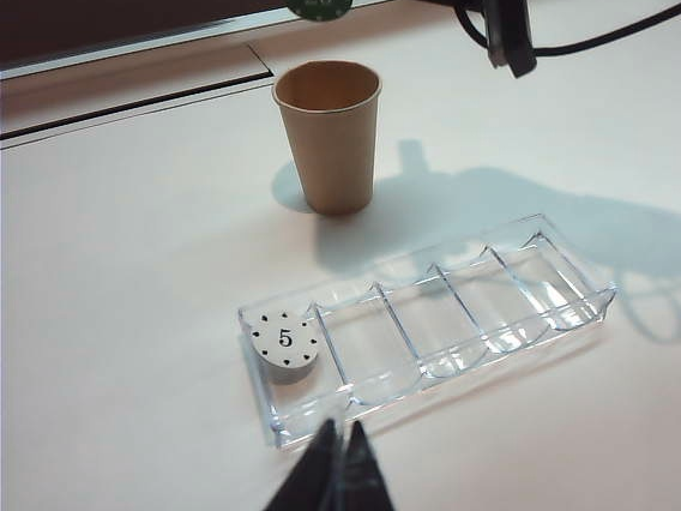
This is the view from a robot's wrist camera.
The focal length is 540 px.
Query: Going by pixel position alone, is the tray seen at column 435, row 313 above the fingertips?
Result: Yes.
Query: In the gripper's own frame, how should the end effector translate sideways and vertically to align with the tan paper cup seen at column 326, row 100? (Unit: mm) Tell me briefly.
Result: Shift 45 millimeters to the left and 37 millimeters down.
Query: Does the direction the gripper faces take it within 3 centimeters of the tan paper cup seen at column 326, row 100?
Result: no
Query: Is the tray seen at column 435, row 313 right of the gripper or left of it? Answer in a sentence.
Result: With respect to the fingers, the tray seen at column 435, row 313 is located on the right.
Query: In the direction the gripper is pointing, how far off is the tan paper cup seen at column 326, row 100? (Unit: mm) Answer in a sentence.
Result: Measured along the approach axis, the fingertips are short of the tan paper cup seen at column 326, row 100 by 339 millimeters.
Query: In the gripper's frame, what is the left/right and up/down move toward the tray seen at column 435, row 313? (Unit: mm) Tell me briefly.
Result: Shift 33 millimeters to the right and 130 millimeters down.
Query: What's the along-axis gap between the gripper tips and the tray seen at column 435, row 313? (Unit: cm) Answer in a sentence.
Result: Ignoring sideways offset, the tray seen at column 435, row 313 is ahead of the fingertips along the gripper's axis by 20 centimeters.
